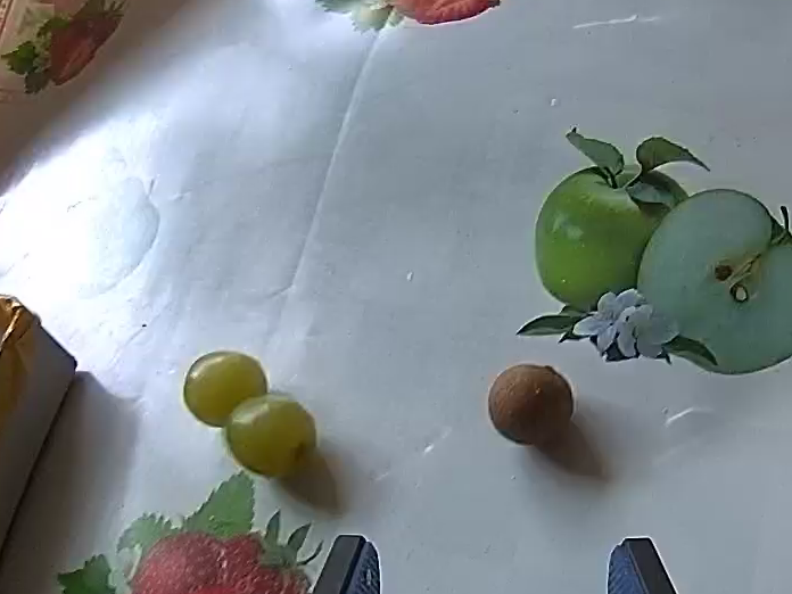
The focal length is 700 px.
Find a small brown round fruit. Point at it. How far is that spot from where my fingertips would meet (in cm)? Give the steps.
Where the fingertips would meet: at (494, 568), depth ≈ 12.9 cm
Small brown round fruit: at (529, 399), depth ≈ 17.4 cm
Ahead = object depth - fingertip depth = 17.4 - 12.9 = 4.5 cm
Right of the fingertips ≈ 0.9 cm
Down from the fingertips ≈ -3.0 cm
Distance = √(ahead² + right² + down²) = √(4.5² + 0.9² + (-3.0)²) = 5.5 cm
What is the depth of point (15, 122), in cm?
34.7
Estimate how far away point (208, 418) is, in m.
0.203
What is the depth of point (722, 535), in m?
0.159
